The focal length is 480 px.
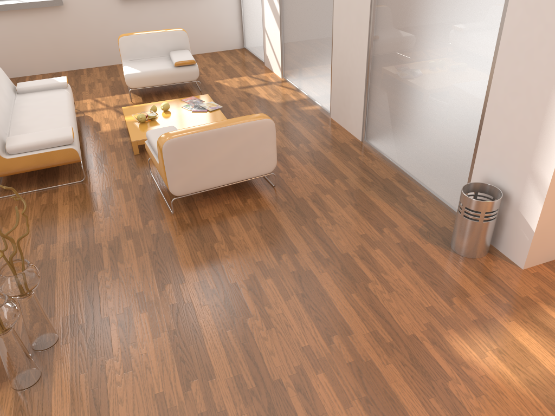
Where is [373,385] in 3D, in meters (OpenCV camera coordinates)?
(0.48, 0.89, 2.42)

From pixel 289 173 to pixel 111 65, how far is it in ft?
14.9

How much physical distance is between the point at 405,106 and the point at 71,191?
2946 mm

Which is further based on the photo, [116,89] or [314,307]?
[116,89]

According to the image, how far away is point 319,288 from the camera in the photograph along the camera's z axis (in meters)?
3.03

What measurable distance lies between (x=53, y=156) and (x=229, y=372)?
8.67 ft

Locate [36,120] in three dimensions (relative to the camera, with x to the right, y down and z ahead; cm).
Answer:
(-231, -84, 461)

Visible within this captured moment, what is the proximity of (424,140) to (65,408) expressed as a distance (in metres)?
3.08

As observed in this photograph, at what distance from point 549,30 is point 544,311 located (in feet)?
5.16

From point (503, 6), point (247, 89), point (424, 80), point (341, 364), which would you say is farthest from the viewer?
point (247, 89)

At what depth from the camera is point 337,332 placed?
8.91 feet

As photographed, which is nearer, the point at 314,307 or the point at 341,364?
the point at 341,364

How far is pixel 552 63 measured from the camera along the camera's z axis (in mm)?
2583

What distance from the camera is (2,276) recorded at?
2.39 m

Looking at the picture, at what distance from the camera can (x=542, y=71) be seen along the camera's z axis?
265 cm

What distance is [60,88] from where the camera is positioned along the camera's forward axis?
5432mm

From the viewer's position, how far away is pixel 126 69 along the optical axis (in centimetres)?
599

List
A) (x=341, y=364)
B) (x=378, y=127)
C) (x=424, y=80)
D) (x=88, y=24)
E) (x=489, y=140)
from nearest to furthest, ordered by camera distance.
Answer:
(x=341, y=364) → (x=489, y=140) → (x=424, y=80) → (x=378, y=127) → (x=88, y=24)

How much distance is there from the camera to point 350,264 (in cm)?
322

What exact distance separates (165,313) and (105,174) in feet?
6.62

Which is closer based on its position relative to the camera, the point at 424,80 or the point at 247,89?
the point at 424,80

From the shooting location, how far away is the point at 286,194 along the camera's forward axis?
401cm

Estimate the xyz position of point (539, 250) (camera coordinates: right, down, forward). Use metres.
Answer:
(1.67, 0.27, 3.07)
